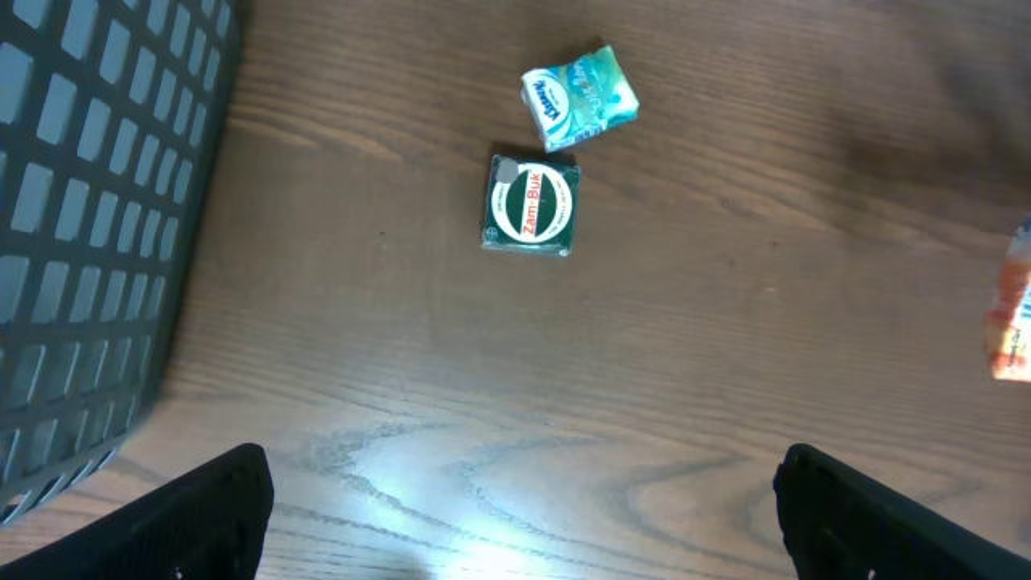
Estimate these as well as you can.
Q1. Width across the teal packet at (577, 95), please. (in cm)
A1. Roughly 7.0 cm.

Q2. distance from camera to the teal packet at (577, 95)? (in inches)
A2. 14.1 in.

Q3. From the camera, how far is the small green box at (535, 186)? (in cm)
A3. That's 36.3 cm.

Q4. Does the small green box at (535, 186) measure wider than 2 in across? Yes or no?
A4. Yes

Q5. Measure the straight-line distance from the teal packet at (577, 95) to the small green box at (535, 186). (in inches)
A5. It comes to 2.7 in.

